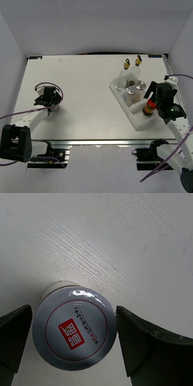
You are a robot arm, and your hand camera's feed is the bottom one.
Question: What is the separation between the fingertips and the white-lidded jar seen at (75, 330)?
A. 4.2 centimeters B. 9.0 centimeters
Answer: A

